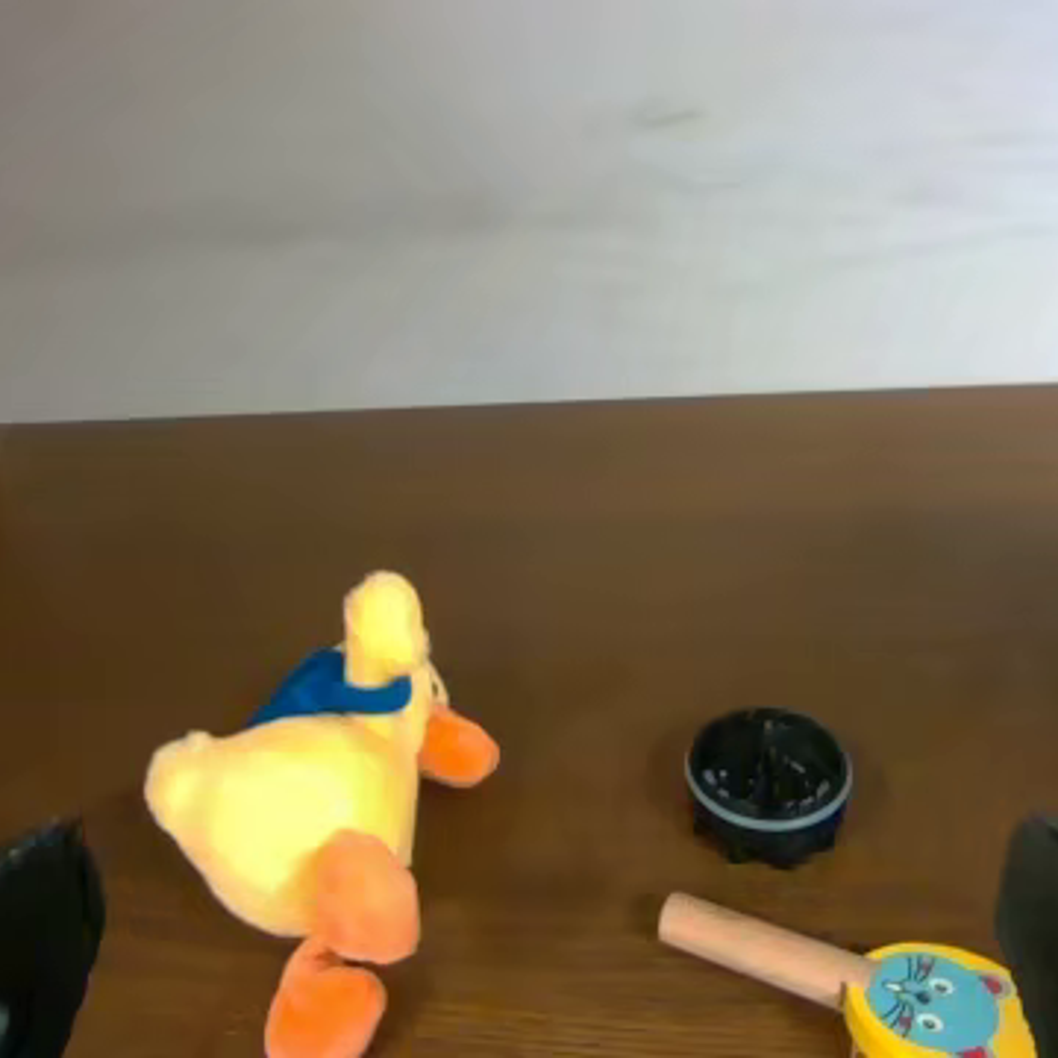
To list the wooden handle ahead of the yellow plush duck when naming things across the image from one edge to the other, which edge, right or left, do you begin at? Return JSON.
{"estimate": "right"}
With the camera held level facing north, which way from centre lies the wooden handle, west or east? Return JSON.
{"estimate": "east"}
Which sits closer to the frame's right border: the black round cap at (768, 786) or the yellow plush duck? Return JSON.
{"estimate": "the black round cap"}
